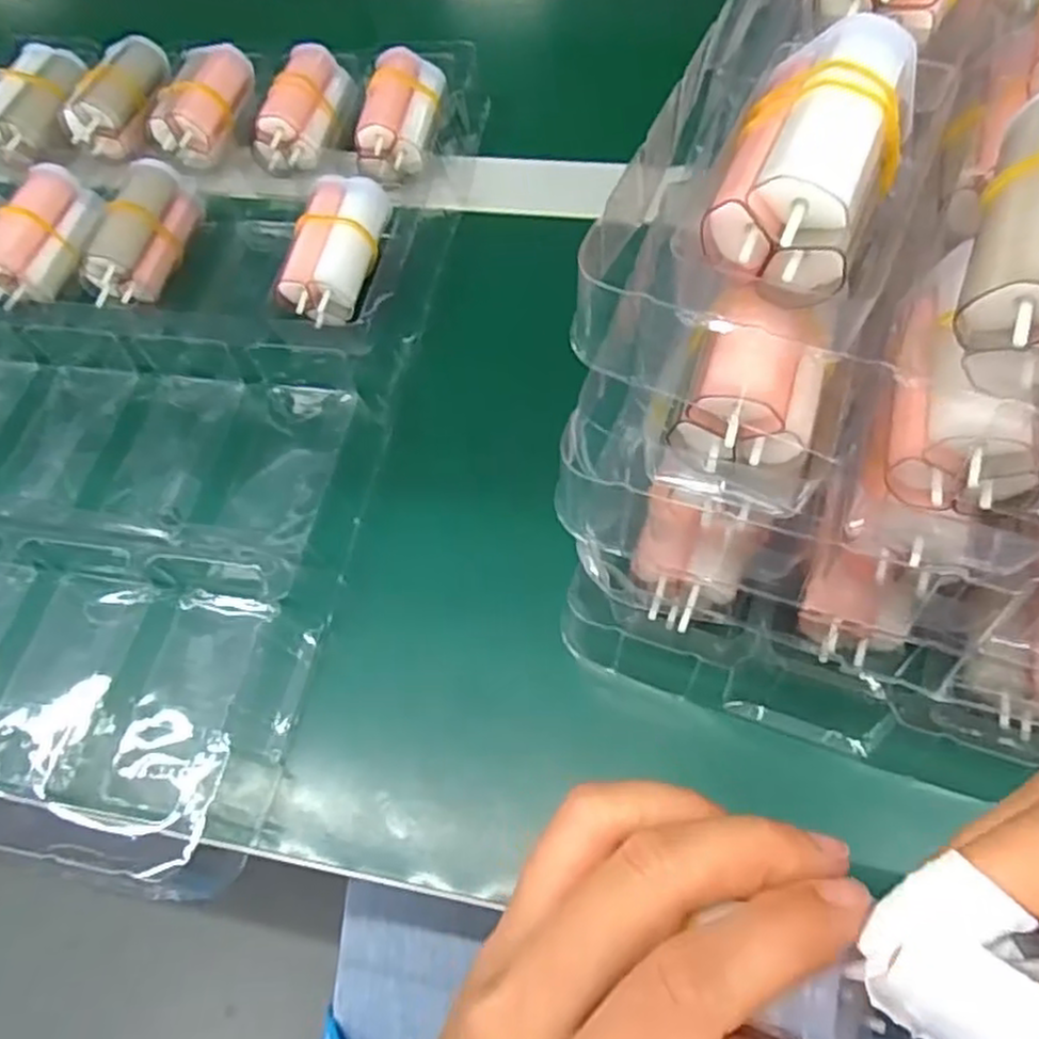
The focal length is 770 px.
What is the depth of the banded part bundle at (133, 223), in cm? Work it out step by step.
Edges: (167, 163), (98, 306)
True span ≈ 7.3 cm
Span in pixels = √((167 − 98)² + (306 − 163)²) = 159 px
Distance from the camera = focal length × true span ÷ span in pixels = 770 × 7.3 ÷ 159 = 35.4 cm
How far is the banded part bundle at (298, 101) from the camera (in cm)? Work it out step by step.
Edges: (326, 47), (270, 172)
True span ≈ 6.9 cm
Span in pixels = √((326 − 270)² + (172 − 47)²) = 137 px
Distance from the camera = focal length × true span ÷ span in pixels = 770 × 6.9 ÷ 137 = 38.8 cm
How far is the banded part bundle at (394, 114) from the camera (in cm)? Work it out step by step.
Edges: (415, 52), (382, 182)
True span ≈ 6.5 cm
Span in pixels = √((415 − 382)² + (182 − 52)²) = 134 px
Distance from the camera = focal length × true span ÷ span in pixels = 770 × 6.5 ÷ 134 = 37.4 cm
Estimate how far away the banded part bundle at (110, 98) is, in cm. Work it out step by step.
Edges: (137, 35), (93, 155)
True span ≈ 6.8 cm
Span in pixels = √((137 − 93)² + (155 − 35)²) = 128 px
Distance from the camera = focal length × true span ÷ span in pixels = 770 × 6.8 ÷ 128 = 40.9 cm
